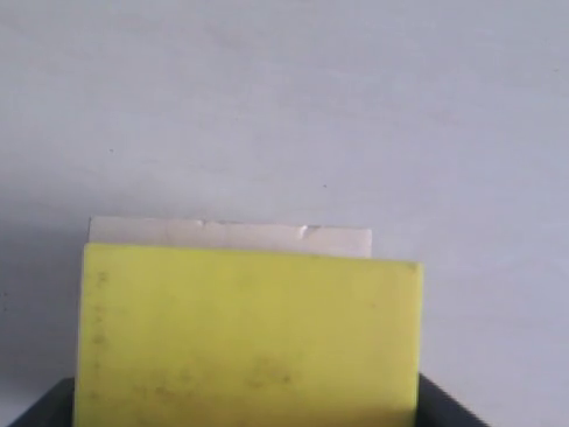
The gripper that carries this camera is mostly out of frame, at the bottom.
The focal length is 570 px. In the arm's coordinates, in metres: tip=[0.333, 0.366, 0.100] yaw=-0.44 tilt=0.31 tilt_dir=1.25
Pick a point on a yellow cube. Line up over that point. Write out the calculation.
Yellow cube: pixel (245, 398)
Where the gripper would land: (239, 418)
Gap right in the picture: about 0.001 m
Gap up in the picture: about 0.009 m
Picture right, in the arm's axes = (cos(yaw), sin(yaw)) = (cos(-0.44), sin(-0.44)) = (0.905, -0.426)
Picture up, in the arm's axes = (-sin(yaw), cos(yaw)) = (0.426, 0.905)
Move = gap right * picture right + gap up * picture up = 0.001 * (0.905, -0.426) + 0.009 * (0.426, 0.905) = (0.005, 0.008) m
Target = tip + move = (0.333, 0.366) + (0.005, 0.008) = (0.338, 0.374) m
Distance to move = sqrt(0.005^2 + 0.008^2) = 0.009 m
Lined up already (within 0.02 m)? 0.009 < 0.02, so yes
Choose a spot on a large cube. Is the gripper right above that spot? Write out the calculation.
Large cube: pixel (227, 237)
Where the gripper would land: (239, 418)
Gap right in the picture: about -0.004 m
Gap up in the picture: about 0.037 m
Picture right, in the arm's axes = (cos(yaw), sin(yaw)) = (cos(-0.44), sin(-0.44)) = (0.905, -0.426)
Picture up, in the arm's axes = (-sin(yaw), cos(yaw)) = (0.426, 0.905)
Move = gap right * picture right + gap up * picture up = -0.004 * (0.905, -0.426) + 0.037 * (0.426, 0.905) = (0.012, 0.035) m
Target = tip + move = (0.333, 0.366) + (0.012, 0.035) = (0.345, 0.401) m
Distance to move = sqrt(0.012^2 + 0.035^2) = 0.037 m
Lined up (within 0.02 m)? 0.037 >= 0.02, so no
